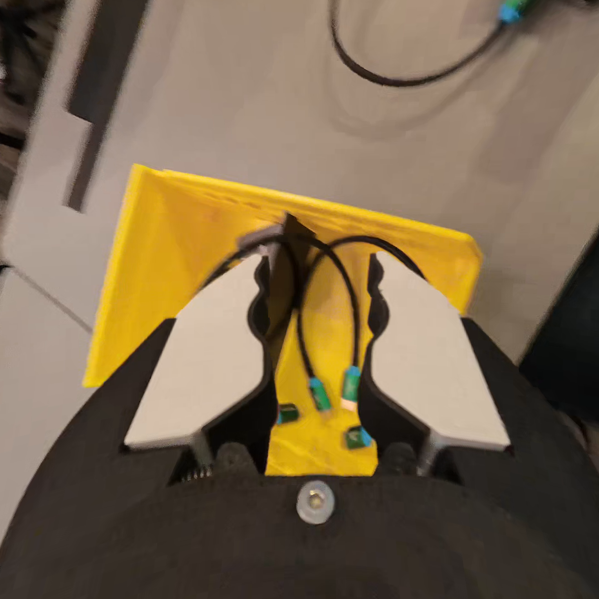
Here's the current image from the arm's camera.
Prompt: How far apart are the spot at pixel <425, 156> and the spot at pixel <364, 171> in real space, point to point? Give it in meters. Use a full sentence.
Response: The straight-line distance between the spot at pixel <425, 156> and the spot at pixel <364, 171> is 0.057 m.

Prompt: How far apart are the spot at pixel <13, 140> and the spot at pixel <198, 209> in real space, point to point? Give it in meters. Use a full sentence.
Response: The straight-line distance between the spot at pixel <13, 140> and the spot at pixel <198, 209> is 1.896 m.

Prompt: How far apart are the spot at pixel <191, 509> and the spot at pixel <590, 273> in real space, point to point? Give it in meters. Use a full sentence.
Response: The straight-line distance between the spot at pixel <191, 509> and the spot at pixel <590, 273> is 0.331 m.

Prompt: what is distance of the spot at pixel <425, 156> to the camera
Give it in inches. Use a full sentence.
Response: The spot at pixel <425, 156> lies at roughly 10.8 in from the camera.

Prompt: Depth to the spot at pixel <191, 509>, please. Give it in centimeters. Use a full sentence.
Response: The spot at pixel <191, 509> lies at roughly 5.1 cm from the camera.

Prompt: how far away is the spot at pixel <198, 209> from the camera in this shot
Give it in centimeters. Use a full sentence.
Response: The spot at pixel <198, 209> is at a depth of 34.6 cm.

